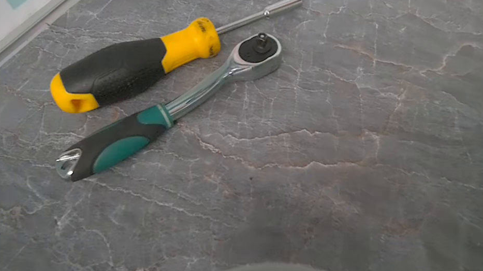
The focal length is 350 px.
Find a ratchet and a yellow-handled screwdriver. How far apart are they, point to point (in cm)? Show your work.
Ratchet: pixel (118, 140), depth ≈ 20.2 cm
Yellow-handled screwdriver: pixel (115, 73), depth ≈ 21.3 cm
Difference across the image ≈ 3.8 cm
Depth difference = 21.3 - 20.2 = 1.1 cm
Distance = √(difference across the image² + depth difference²) = √(3.8² + 1.1²) = 4.0 cm
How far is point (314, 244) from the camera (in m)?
0.188
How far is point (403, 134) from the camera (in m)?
0.225
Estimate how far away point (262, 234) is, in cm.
19.0
